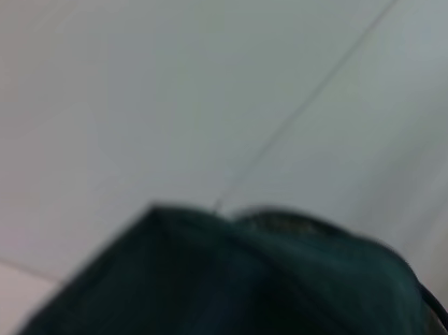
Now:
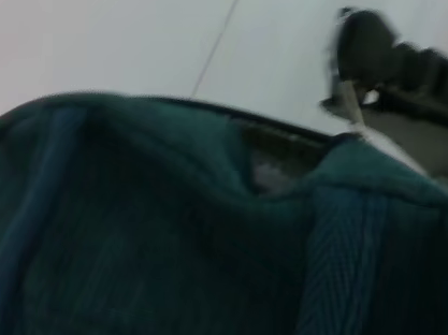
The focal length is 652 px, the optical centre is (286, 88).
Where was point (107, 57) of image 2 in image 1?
[181, 111]
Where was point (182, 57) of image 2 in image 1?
[247, 129]
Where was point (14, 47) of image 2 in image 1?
[103, 80]
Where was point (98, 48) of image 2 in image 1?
[176, 101]
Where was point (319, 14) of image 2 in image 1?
[384, 123]
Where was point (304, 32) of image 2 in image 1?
[364, 136]
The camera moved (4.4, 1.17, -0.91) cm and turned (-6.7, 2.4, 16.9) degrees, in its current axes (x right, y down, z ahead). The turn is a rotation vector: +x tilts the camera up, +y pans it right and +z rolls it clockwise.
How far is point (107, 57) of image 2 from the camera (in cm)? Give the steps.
Match in image 1: (181, 111)
Lens distortion: small
Without the rotation = (181, 111) rotated by (6.7, -2.4, -16.9) degrees = (153, 69)
Disparity in x = 153 − 107 = 46 px
Pixels from centre = 153 − 286 = -133 px
Depth = (focal length × move right − pixels from centre × move ahead) ÷ disparity = (652 × 4.4 − (-133) × (-0.91)) ÷ 46 = (2868.8 − 121.03) ÷ 46 = 2747.77 ÷ 46 = 59.7 cm
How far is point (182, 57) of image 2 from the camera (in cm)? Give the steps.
Match in image 1: (247, 129)
Lens distortion: small
Without the rotation = (247, 129) rotated by (6.7, -2.4, -16.9) degrees = (222, 67)
Disparity in x = 222 − 182 = 40 px
Pixels from centre = 222 − 286 = -64 px
Depth = (focal length × move right − pixels from centre × move ahead) ÷ disparity = (652 × 4.4 − (-64) × (-0.91)) ÷ 40 = (2868.8 − 58.24) ÷ 40 = 2810.56 ÷ 40 = 70.3 cm
